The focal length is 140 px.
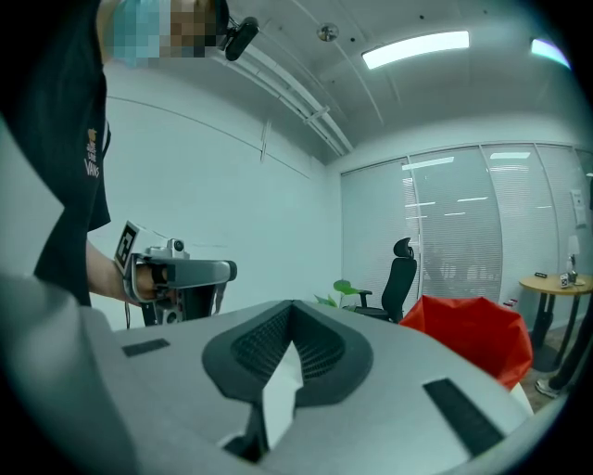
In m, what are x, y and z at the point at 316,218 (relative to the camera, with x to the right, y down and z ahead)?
(0.327, -0.227, 2.094)

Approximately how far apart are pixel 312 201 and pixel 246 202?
1.08m

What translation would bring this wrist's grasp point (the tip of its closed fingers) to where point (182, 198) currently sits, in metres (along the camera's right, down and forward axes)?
(-0.867, -0.329, 0.794)

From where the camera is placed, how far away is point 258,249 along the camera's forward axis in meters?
1.36

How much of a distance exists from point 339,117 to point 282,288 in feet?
9.27

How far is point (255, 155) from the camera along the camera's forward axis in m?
1.40

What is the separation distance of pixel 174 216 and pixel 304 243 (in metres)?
1.47

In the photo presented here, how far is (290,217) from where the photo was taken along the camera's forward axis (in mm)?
1713

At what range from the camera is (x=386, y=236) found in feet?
5.57

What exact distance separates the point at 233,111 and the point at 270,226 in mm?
1397

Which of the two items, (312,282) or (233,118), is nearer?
(233,118)

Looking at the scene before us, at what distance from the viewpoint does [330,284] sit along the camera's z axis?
2.17m

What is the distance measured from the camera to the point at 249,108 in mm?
1346

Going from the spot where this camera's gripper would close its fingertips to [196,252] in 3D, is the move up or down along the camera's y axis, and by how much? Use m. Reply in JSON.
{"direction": "down", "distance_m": 0.100}

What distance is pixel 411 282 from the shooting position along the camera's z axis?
0.86 m

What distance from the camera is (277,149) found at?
163.6cm

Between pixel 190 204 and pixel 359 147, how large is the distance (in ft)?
8.39

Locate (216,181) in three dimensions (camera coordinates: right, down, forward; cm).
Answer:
(-69.7, -46.2, 110.1)

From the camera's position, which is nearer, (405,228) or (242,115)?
(242,115)

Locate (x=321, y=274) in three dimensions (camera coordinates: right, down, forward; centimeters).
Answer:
(42.2, 63.5, 209.9)

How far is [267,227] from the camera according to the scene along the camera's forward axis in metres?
1.46

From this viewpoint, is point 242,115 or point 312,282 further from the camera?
point 312,282

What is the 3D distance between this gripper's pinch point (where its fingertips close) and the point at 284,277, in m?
1.54

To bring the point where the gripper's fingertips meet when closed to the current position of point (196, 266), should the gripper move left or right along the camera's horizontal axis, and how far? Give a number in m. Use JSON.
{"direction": "left", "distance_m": 0.099}

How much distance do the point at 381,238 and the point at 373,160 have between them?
1.22 m
